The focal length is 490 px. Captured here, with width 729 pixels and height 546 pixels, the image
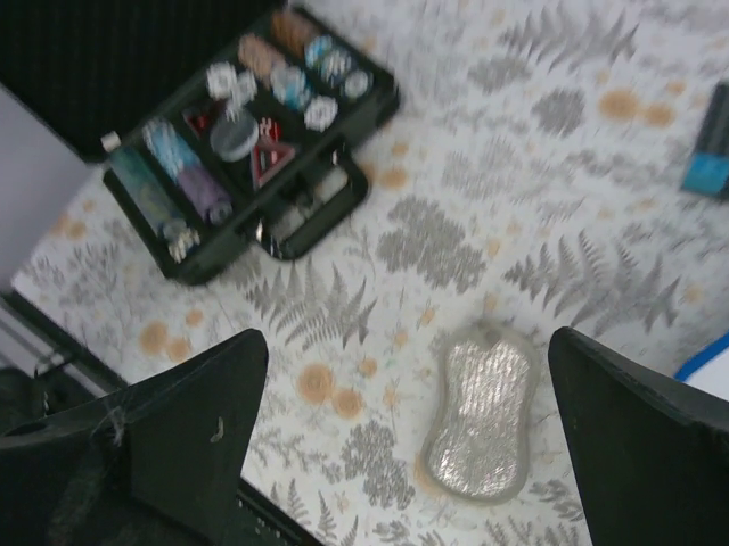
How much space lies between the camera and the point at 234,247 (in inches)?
22.17

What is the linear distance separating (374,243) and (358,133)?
13.1 centimetres

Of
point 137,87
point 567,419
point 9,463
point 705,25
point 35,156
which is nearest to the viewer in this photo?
point 9,463

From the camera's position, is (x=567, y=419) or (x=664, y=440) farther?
(x=567, y=419)

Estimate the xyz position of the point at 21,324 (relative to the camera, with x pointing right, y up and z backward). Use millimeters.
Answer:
(-435, -66, -661)

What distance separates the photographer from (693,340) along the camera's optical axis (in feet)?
1.300

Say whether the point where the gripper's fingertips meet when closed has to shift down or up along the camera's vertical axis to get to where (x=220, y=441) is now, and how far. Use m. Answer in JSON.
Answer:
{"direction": "down", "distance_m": 0.019}

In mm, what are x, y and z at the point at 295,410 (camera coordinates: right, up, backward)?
(-68, -137, -498)

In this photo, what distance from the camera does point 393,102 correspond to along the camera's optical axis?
1.852 ft

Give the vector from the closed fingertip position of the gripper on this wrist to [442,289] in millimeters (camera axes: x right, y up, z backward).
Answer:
(66, 3, -341)

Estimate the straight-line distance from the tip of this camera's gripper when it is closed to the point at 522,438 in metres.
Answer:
0.306

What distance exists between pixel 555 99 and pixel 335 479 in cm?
45.4

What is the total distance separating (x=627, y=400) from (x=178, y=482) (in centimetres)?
8.8

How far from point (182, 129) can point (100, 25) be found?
14.5 cm

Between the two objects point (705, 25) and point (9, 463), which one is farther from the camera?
point (705, 25)

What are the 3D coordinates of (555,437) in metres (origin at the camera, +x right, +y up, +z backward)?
(0.164, -0.142, -0.409)

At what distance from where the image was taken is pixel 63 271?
0.674 m

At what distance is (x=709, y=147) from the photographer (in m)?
0.439

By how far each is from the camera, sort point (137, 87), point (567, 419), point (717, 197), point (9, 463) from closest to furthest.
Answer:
point (9, 463) < point (567, 419) < point (717, 197) < point (137, 87)

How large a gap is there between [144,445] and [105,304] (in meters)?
0.613

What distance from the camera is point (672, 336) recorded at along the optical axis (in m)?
0.403

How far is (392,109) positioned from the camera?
57.0 centimetres

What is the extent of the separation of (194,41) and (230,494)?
2.074 feet

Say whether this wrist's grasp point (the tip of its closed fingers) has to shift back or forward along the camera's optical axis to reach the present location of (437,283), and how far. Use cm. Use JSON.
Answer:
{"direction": "forward", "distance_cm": 34.5}

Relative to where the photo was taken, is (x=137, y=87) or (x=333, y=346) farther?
(x=137, y=87)

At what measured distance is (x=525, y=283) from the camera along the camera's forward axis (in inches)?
18.24

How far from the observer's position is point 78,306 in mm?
645
